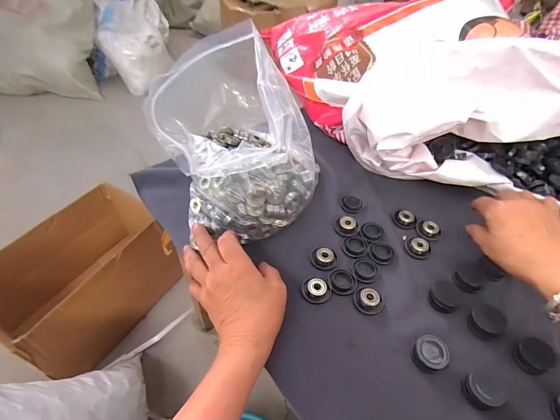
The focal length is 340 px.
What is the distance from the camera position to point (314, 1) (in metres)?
1.623

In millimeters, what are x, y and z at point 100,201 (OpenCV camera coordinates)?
(-486, -23, 923)

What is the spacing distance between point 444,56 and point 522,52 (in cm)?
8.3

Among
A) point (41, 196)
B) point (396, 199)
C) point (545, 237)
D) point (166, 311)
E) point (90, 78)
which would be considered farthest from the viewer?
point (90, 78)

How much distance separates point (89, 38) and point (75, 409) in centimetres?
175.5

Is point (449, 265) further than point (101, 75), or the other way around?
point (101, 75)

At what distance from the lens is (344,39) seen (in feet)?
1.900

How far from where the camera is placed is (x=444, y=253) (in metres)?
0.446

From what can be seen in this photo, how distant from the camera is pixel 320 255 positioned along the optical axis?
0.428 metres

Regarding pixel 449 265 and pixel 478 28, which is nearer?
pixel 449 265

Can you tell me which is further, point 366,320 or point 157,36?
point 157,36

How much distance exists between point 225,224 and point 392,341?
0.228 meters

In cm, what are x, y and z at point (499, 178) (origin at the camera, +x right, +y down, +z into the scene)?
(30.2, -4.4, 47.0)

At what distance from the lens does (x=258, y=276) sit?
35.5 centimetres

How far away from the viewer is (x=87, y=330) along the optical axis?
689 millimetres

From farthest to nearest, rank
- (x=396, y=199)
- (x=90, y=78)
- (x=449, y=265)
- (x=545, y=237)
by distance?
(x=90, y=78)
(x=396, y=199)
(x=449, y=265)
(x=545, y=237)

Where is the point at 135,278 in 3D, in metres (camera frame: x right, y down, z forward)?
(-0.328, 0.156, 0.773)

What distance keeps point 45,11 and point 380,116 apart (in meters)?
1.715

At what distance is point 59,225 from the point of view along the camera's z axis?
83.9 centimetres

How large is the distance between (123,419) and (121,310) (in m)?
0.251

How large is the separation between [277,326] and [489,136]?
0.350 m

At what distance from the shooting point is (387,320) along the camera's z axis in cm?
37.9

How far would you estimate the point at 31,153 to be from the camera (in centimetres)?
127.0
